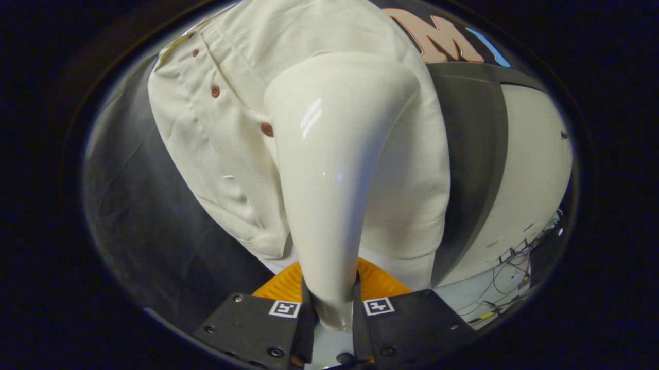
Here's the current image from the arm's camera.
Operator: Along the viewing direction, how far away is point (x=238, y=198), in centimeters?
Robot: 21.0
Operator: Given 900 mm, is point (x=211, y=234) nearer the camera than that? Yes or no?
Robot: Yes
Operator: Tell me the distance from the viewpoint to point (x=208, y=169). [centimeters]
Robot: 18.6
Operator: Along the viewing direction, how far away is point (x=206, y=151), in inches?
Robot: 6.6
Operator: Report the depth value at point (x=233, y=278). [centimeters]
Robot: 46.8
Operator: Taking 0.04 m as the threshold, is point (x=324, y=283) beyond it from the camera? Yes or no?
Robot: Yes
